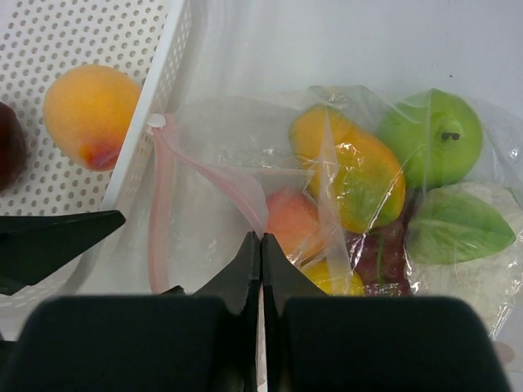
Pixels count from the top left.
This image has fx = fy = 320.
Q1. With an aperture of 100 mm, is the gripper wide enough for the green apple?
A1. yep

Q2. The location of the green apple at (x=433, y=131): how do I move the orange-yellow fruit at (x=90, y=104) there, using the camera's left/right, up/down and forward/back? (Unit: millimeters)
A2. right: 251, down: 17 and forward: 11

